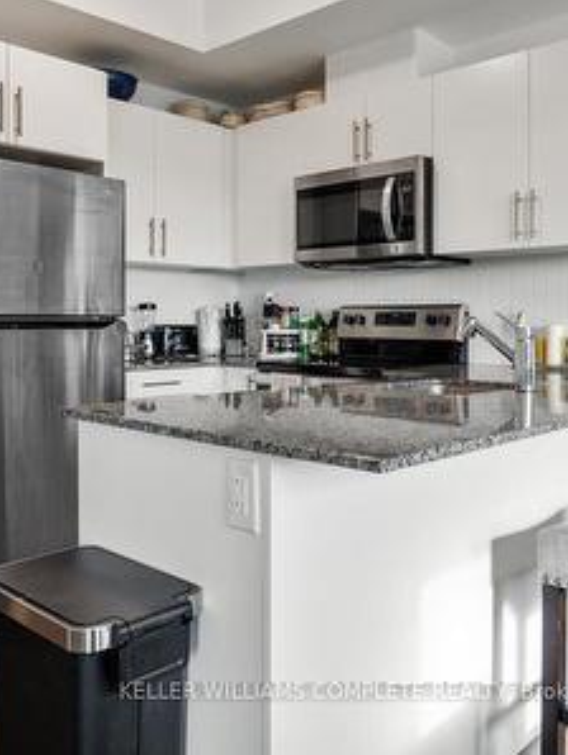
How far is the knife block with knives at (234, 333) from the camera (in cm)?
420.3
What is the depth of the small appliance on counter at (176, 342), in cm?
395.0
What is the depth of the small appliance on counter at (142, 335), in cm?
382.8
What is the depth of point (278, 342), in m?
3.727
